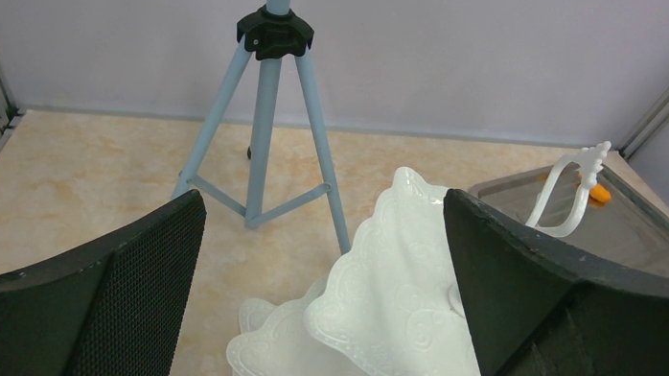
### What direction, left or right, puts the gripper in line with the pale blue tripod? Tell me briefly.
Left, judging by the image.

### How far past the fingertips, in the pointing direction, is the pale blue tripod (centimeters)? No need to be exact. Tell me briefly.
Close to 20 centimeters.

